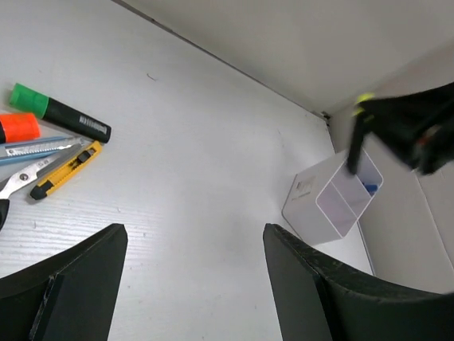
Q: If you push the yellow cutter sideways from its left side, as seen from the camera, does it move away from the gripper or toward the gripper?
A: Toward the gripper.
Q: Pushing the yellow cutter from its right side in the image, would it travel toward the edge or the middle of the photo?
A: The edge.
